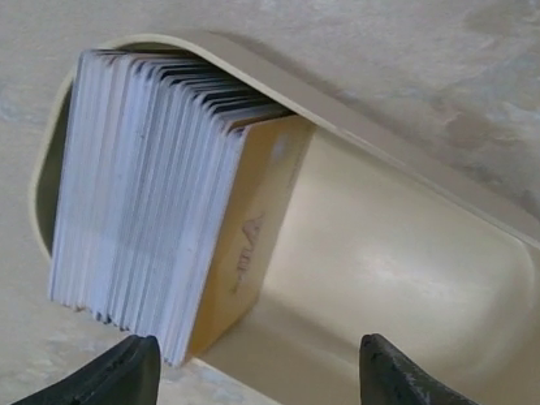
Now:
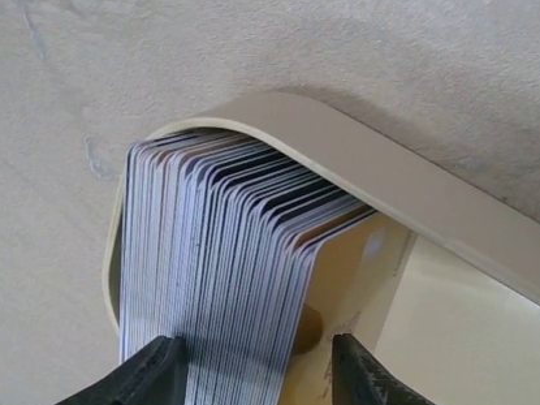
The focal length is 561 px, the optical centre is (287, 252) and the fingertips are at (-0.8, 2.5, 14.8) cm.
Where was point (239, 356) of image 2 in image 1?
[173, 238]
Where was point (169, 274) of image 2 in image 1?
[112, 167]
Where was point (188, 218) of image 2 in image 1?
[134, 111]
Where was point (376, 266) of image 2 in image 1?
[277, 172]
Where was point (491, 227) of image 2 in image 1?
[367, 131]
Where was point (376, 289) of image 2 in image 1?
[278, 194]
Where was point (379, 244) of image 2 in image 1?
[282, 149]
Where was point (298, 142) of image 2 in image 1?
[224, 55]
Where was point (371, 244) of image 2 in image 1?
[277, 146]
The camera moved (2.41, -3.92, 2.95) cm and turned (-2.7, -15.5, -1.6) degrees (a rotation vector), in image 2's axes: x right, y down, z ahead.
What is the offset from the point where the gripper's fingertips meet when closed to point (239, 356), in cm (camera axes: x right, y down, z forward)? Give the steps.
Same point in image 1: (173, 238)
Lens distortion: small
Corrected for the turn = (173, 238) rotated by (2.7, 15.5, 1.6) degrees = (327, 211)
Shift in y = 211 - 356 = -145 px
Pixels from centre = 211 - 252 = -41 px
Depth = (focal length * move down - pixels from centre * move ahead) / shift = (561 * (-3.92) - (-41) * 2.95) / (-145) = (-2199.12 - (-120.95)) / (-145) = -2078.17 / (-145) = 14.3 cm
Right of the camera = (x - centre x) * depth / focal length = (239 - 287) * 14.3 / 561 = -1.2 cm
Down from the camera = (y - centre y) * depth / focal length = (356 - 252) * 14.3 / 561 = 2.7 cm
Offset = (right, down, depth) - fingertips = (-1.2, 2.7, 14.3) - (-0.8, 2.5, 14.8) = (-0.4, 0.2, -0.5) cm
Between the fingers? yes
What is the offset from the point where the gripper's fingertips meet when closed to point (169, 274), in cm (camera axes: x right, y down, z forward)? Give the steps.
Same point in image 1: (112, 167)
Lens distortion: small
Corrected for the turn = (112, 167) rotated by (2.7, 15.5, 1.6) degrees = (271, 141)
Shift in y = 141 - 274 = -133 px
Pixels from centre = 141 - 252 = -111 px
Depth = (focal length * move down - pixels from centre * move ahead) / shift = (561 * (-3.92) - (-111) * 2.95) / (-133) = (-2199.12 - (-327.45)) / (-133) = -1871.67 / (-133) = 14.1 cm
Right of the camera = (x - centre x) * depth / focal length = (169 - 287) * 14.1 / 561 = -3.0 cm
Down from the camera = (y - centre y) * depth / focal length = (274 - 252) * 14.1 / 561 = 0.6 cm
Offset = (right, down, depth) - fingertips = (-3.0, 0.6, 14.1) - (-0.8, 2.5, 14.8) = (-2.2, -1.9, -0.7) cm
Between the fingers? no
